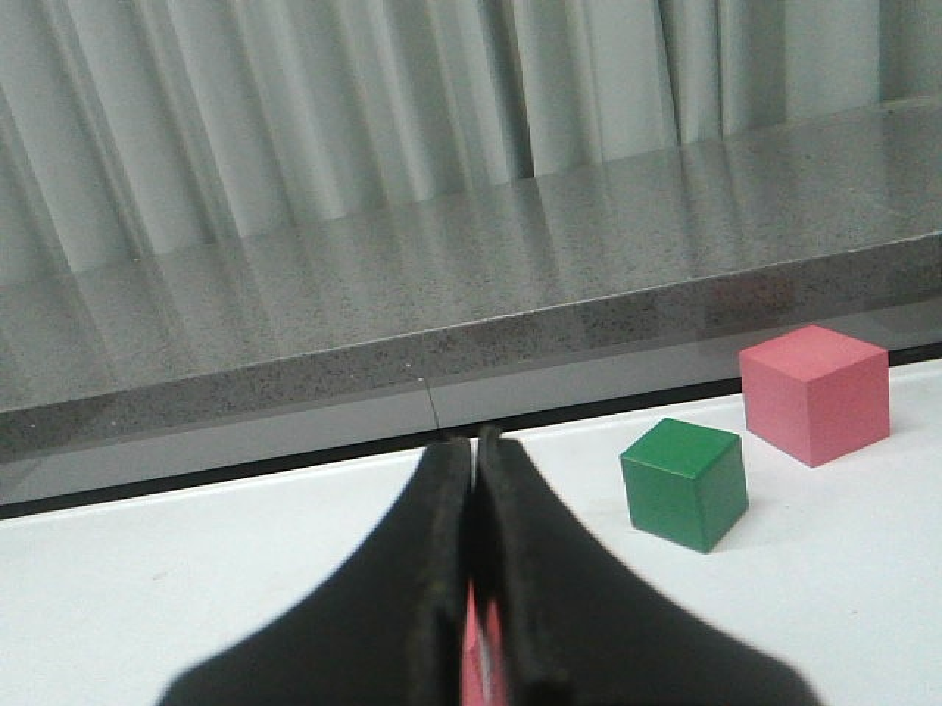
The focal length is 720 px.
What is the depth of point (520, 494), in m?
0.097
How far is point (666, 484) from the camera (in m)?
0.398
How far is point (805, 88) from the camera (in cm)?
111.2
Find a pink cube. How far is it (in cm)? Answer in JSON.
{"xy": [816, 393], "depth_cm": 43.2}
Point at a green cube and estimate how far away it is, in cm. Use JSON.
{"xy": [683, 483], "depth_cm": 38.7}
